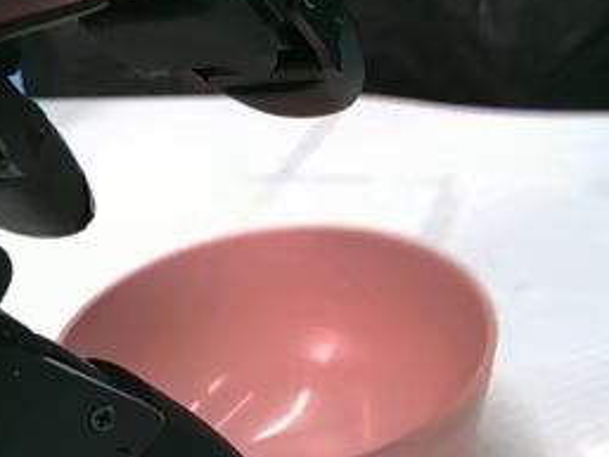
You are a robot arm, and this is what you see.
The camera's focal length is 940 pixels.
Camera-to-surface at (470, 145) range?
(A) 12.9 cm
(B) 96.9 cm
(C) 49.5 cm
(D) 25.2 cm
C
I'm wondering how far the surface at (79, 301) is from the surface at (420, 48).
(A) 22.6 cm
(B) 73.8 cm
(C) 40.8 cm
C
Could you estimate how far the surface at (53, 294) is from the camera?
(A) 40.8 cm
(B) 74.6 cm
A
